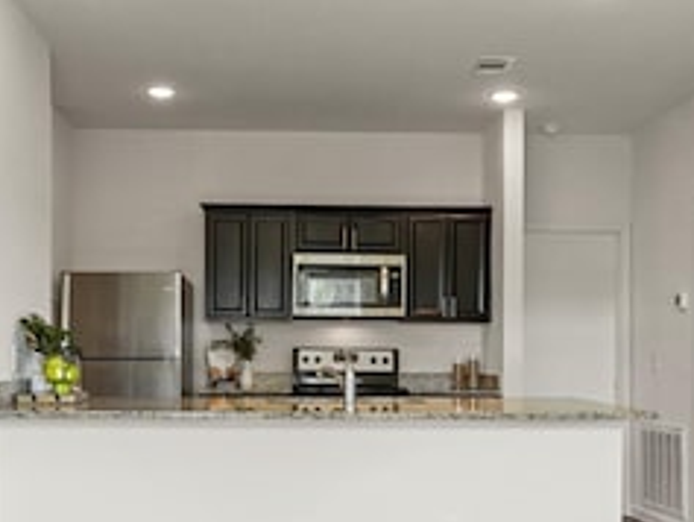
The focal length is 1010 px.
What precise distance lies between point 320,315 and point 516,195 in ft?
4.87

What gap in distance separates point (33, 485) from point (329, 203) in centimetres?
336

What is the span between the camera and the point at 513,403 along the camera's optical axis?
4869 millimetres

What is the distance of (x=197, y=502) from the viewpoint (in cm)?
429

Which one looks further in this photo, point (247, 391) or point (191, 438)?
point (247, 391)

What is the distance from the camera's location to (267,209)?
672 centimetres

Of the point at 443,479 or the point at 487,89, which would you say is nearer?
the point at 443,479

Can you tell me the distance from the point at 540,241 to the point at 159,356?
9.50 feet

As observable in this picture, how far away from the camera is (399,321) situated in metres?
6.83

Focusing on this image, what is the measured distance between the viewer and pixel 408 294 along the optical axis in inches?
265

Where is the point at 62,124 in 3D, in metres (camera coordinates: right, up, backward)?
(-1.89, 0.89, -6.73)

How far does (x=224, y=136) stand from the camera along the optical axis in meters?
7.07

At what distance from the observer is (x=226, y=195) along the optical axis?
703 centimetres

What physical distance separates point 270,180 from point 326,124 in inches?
21.9

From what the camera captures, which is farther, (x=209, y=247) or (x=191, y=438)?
(x=209, y=247)

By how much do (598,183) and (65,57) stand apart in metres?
3.80

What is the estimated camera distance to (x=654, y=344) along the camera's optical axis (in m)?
6.70

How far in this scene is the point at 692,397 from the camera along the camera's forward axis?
20.0ft

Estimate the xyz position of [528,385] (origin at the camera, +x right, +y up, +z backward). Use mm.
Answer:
(1283, -893, -7166)

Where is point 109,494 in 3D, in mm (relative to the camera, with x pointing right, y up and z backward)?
(-1024, -1004, -4252)

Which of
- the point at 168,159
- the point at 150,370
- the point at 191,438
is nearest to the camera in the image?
the point at 191,438

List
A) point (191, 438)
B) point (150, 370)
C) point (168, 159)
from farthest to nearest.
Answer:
point (168, 159)
point (150, 370)
point (191, 438)

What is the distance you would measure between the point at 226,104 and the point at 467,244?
184 centimetres
